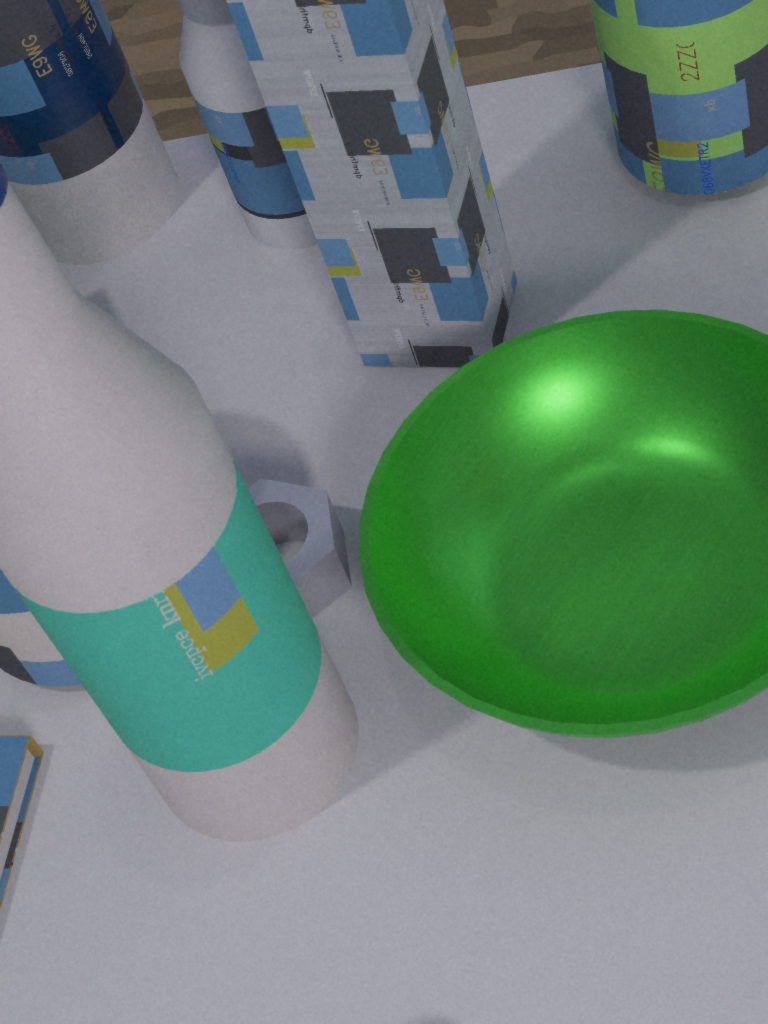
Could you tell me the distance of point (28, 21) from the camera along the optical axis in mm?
581

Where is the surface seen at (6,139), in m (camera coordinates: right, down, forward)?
(-0.127, -0.126, 0.615)

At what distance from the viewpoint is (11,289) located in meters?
0.357

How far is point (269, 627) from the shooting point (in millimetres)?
447

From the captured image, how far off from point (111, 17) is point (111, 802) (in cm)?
161.8

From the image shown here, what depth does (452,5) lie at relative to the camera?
1.864 metres

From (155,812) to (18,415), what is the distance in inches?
6.83

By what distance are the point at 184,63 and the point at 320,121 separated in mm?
99

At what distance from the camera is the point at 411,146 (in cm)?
51.0

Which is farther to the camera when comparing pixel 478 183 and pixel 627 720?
pixel 478 183

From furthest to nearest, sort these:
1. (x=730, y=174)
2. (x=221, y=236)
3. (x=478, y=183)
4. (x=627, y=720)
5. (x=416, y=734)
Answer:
(x=221, y=236)
(x=730, y=174)
(x=478, y=183)
(x=416, y=734)
(x=627, y=720)

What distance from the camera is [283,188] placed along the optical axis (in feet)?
2.020

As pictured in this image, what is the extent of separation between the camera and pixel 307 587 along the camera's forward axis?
531 mm

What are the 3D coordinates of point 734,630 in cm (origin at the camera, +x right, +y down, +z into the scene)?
(9.6, 3.2, 49.9)

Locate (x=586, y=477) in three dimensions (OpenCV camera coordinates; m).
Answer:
(0.060, -0.010, 0.543)

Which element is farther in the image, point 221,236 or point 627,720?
point 221,236

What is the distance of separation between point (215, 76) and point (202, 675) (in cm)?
22.9

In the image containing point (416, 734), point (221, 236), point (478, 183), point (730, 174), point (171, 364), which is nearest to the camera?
point (171, 364)

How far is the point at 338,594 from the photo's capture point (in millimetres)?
542

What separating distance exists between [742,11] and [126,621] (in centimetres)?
27.3

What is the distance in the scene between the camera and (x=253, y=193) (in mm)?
621

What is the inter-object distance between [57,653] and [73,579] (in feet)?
0.424
